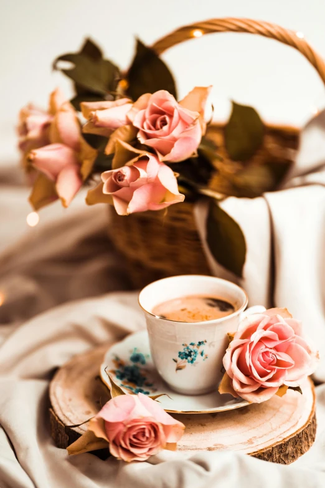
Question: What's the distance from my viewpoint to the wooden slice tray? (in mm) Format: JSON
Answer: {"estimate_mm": 574}

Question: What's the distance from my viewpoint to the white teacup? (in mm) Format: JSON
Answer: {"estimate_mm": 575}

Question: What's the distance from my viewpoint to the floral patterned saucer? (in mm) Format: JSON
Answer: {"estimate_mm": 625}

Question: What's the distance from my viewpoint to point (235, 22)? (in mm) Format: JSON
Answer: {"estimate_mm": 671}

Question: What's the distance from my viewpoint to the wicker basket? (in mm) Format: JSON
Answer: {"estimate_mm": 713}

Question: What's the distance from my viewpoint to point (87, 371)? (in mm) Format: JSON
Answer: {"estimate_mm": 658}

